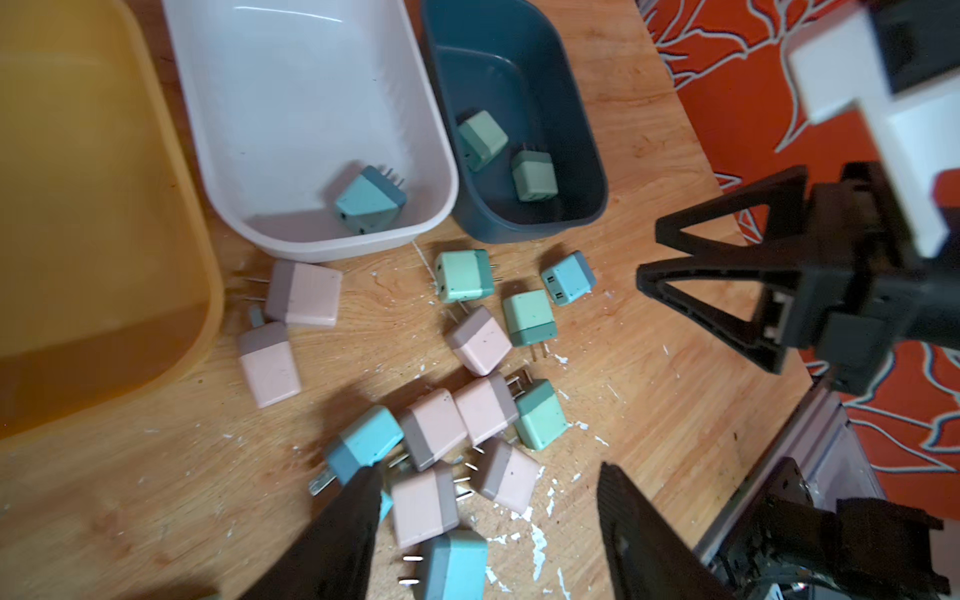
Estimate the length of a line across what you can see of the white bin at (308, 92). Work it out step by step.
Real size ≈ 16.6 cm
Edge pixels: (194, 142), (431, 90)
Size in pixels = √((431 − 194)² + (142 − 90)²) = 243 px
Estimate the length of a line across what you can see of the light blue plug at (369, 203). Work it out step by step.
Real size ≈ 5.1 cm
Edge pixels: (349, 228), (390, 180)
Size in pixels = √((390 − 349)² + (228 − 180)²) = 63 px
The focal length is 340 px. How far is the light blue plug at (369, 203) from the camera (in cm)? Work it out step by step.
Depth = focal length × real size ÷ size in pixels = 340 × 5.1 ÷ 63 = 27.5 cm
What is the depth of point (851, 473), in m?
0.538
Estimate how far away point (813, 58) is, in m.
0.123
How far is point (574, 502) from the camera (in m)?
0.316
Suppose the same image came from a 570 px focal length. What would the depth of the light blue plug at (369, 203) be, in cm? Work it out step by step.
Depth = focal length × real size ÷ size in pixels = 570 × 5.1 ÷ 63 = 46.1 cm
